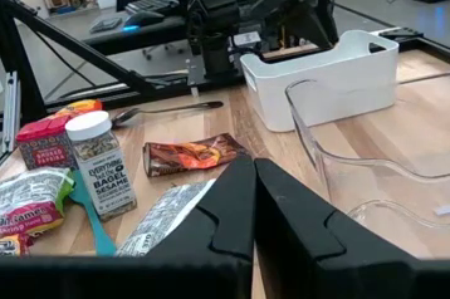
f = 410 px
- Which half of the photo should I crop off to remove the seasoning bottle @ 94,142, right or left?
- left
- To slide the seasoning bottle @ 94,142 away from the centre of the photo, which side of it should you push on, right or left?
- right
